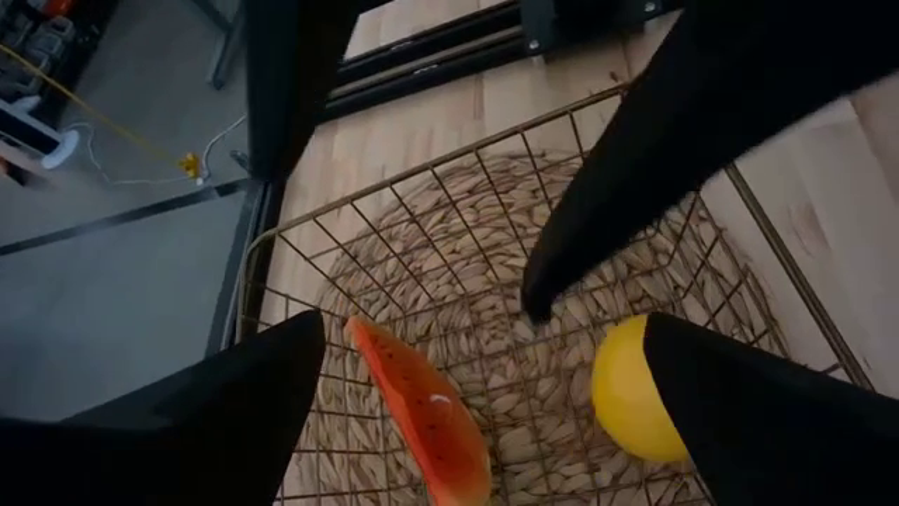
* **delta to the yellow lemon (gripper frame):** 81 mm to the right / 91 mm down / 97 mm forward
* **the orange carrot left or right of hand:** left
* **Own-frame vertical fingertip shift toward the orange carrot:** down
